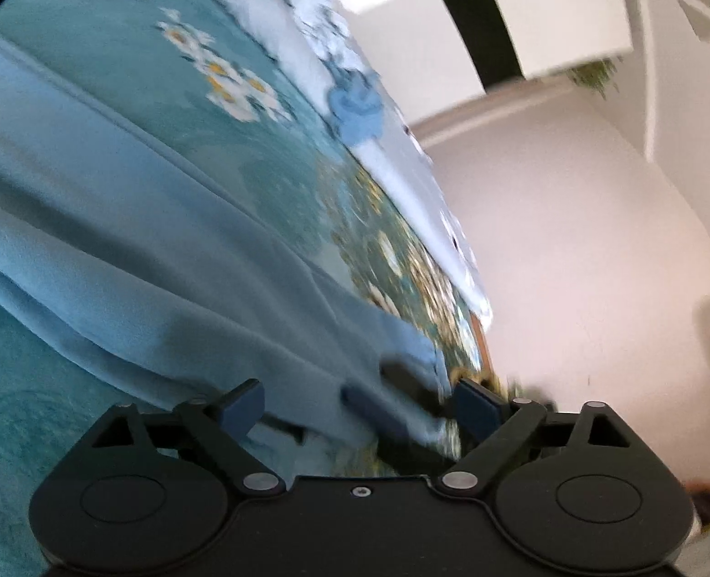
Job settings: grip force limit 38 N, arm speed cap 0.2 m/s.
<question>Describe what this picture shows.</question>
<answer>A tilted view over a black gripper shows a long piece of soft blue fabric on a teal floral cover, with pale bedding, a small crumpled blue cloth and a plain light wall beyond.</answer>
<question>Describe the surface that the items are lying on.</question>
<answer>They are on a teal, flower-patterned cover, apparently spread over a bed.</answer>
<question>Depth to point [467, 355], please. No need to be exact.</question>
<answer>Roughly 32 inches.</answer>
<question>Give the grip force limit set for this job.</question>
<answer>38 N</answer>
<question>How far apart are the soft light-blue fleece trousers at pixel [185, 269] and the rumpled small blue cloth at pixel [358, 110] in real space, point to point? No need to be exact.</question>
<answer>Roughly 18 inches.</answer>
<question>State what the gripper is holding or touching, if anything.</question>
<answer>The gripper's jaws are open and do not appear to be holding anything.</answer>
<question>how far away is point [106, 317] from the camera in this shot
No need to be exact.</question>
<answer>Roughly 4 inches.</answer>
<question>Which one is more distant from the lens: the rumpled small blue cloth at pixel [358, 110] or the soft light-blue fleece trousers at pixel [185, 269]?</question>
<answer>The rumpled small blue cloth.</answer>
